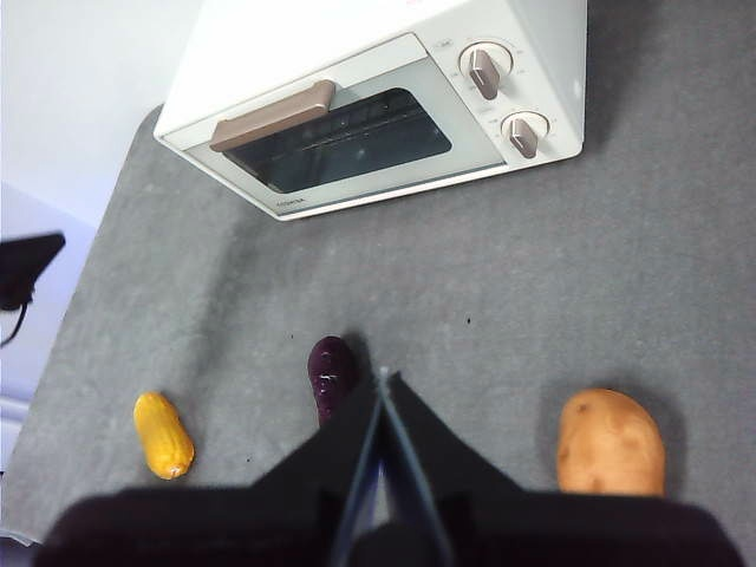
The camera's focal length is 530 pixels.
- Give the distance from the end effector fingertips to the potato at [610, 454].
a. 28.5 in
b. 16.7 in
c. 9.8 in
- c
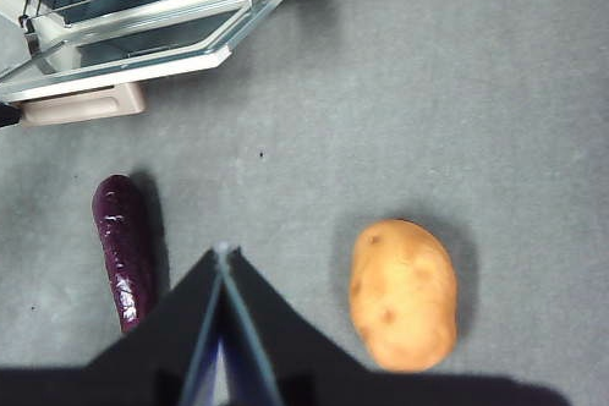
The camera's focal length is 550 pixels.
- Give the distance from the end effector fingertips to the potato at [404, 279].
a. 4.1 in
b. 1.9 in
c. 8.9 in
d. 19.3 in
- c
